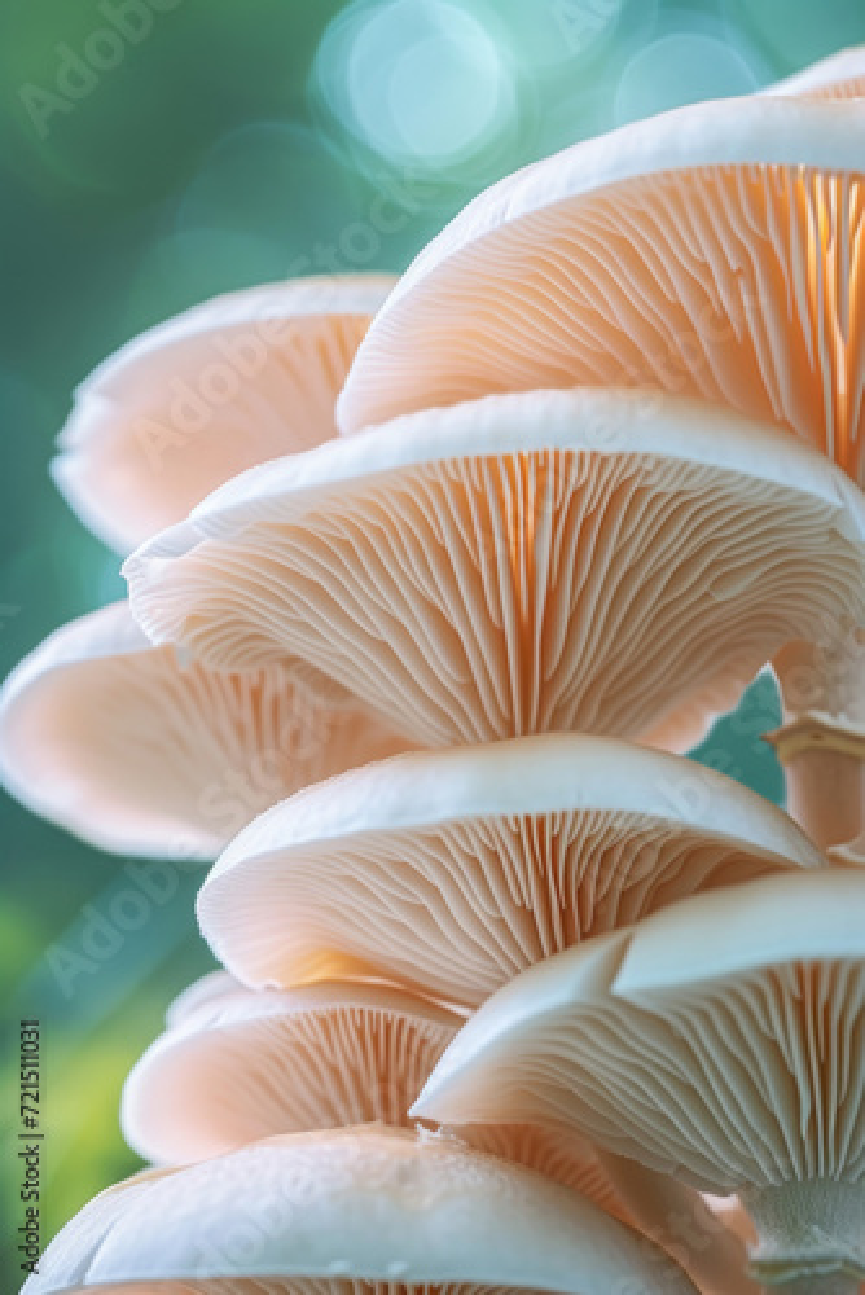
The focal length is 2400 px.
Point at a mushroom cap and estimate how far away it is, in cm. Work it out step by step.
Location: (483, 863)
Opposite edges: (203, 910), (778, 811)
Apparent size = √((778 - 203)² + (910 - 811)²) = 583 px
Physical size ≈ 6.0 cm
Distance = focal length · physical size / apparent size = 2400 · 6.0 / 583 = 24.7 cm
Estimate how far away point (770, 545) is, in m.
0.253
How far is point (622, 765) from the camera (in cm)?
23.5
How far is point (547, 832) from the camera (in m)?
0.241
